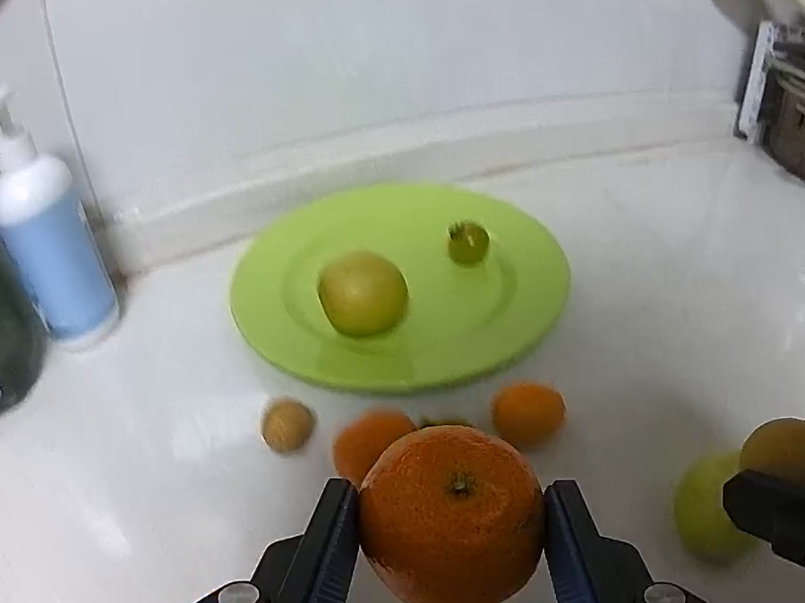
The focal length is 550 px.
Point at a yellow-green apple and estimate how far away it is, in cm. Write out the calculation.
Location: (361, 294)
Edges: (322, 310), (404, 279)
Apparent size = sqrt((404 - 322)^2 + (310 - 279)^2) = 88 px
Real size: about 5.0 cm
Distance = focal length * real size / apparent size = 550 * 5.0 / 88 = 31.2 cm
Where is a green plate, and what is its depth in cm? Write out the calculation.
Location: (509, 320)
Edges: (228, 288), (569, 288)
Apparent size = 569 - 228 = 341 px
Real size: about 22.2 cm
Distance = focal length * real size / apparent size = 550 * 22.2 / 341 = 35.8 cm
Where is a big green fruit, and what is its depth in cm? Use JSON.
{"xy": [702, 507], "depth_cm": 21.4}
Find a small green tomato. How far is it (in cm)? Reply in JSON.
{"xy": [468, 241], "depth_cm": 36.9}
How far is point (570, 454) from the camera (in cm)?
27.5
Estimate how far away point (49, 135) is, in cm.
30.0
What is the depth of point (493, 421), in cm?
27.3
